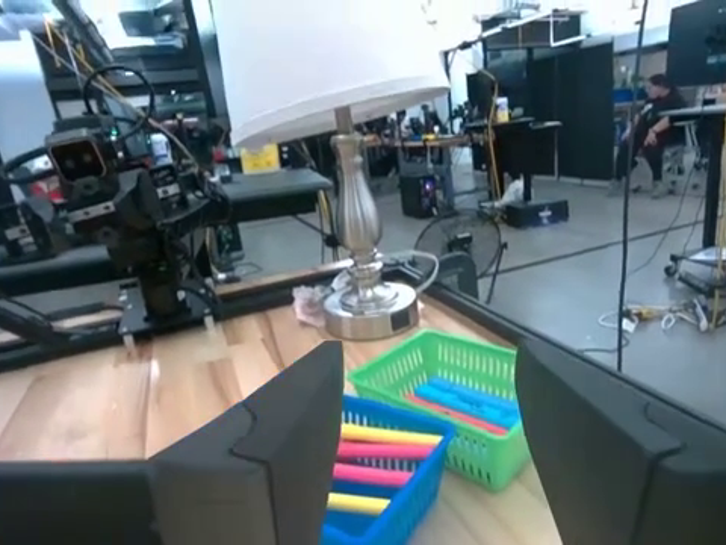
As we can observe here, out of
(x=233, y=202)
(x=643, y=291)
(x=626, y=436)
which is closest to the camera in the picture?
(x=626, y=436)

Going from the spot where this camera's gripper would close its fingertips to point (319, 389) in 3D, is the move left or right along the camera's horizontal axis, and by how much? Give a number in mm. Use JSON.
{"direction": "left", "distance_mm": 23}

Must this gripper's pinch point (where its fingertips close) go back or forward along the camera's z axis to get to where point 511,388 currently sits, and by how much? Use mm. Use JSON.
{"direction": "forward", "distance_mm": 303}

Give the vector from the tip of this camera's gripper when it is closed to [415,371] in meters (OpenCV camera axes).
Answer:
(0.033, 0.074, 0.350)

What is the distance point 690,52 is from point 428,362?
8.766 feet

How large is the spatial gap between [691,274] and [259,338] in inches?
113.90

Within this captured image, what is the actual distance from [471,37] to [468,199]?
146.9 cm

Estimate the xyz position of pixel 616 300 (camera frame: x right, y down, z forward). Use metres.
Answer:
(1.457, 0.161, 2.731)

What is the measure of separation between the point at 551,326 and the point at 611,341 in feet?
1.051

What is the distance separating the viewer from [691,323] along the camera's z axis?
235.3 cm

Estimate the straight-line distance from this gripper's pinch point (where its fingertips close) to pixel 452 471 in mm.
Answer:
287

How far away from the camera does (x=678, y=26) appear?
2.318 metres

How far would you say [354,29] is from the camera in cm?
46.8

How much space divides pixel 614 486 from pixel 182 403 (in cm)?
50.8

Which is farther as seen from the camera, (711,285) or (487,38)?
(487,38)

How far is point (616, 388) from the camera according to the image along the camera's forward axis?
0.077 meters

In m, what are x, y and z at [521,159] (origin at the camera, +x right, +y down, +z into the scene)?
(1.465, -1.041, 4.460)

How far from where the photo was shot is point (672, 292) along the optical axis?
8.841 feet

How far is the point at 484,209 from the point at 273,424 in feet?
15.252

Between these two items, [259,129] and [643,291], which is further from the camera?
[643,291]

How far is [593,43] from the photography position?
4.213m

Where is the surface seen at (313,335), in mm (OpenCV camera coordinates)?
(-63, 81, 639)

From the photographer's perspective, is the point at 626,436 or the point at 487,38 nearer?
the point at 626,436

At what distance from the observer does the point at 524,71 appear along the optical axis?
14.625 ft

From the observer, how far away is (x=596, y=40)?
165.07 inches

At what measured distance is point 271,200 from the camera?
1049 millimetres

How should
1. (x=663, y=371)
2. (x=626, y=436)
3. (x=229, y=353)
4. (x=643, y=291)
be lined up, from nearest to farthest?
(x=626, y=436) → (x=229, y=353) → (x=663, y=371) → (x=643, y=291)
